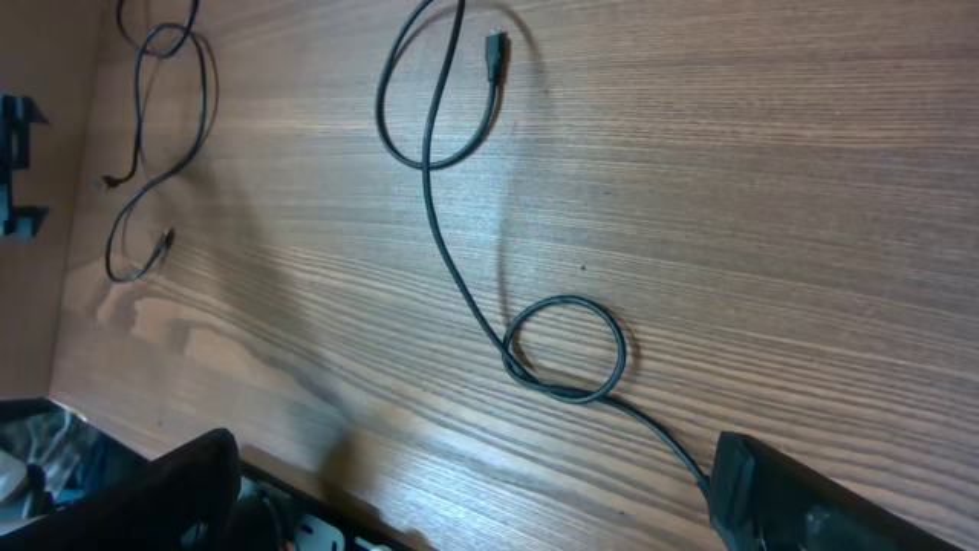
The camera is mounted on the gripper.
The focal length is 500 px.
<question>Approach-axis distance from fingertips to the plug seen at x=497, y=37, please. (in millimetres)</question>
<answer>368mm</answer>
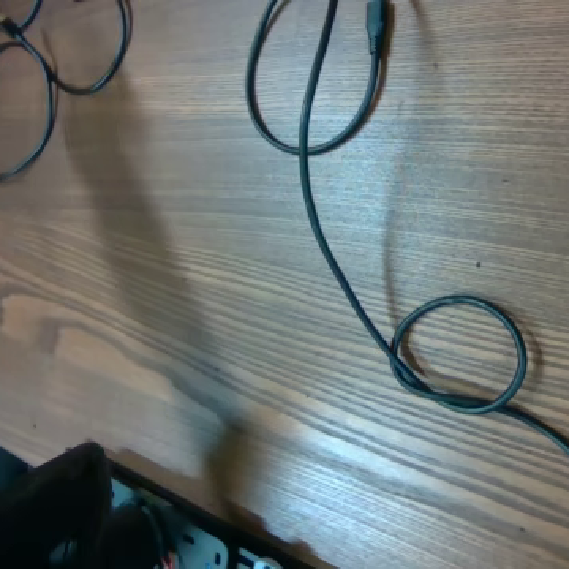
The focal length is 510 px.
<question>Approach-axis distance from fingertips to the plug seen at x=376, y=22, please. (in millimetres)</question>
<answer>335mm</answer>
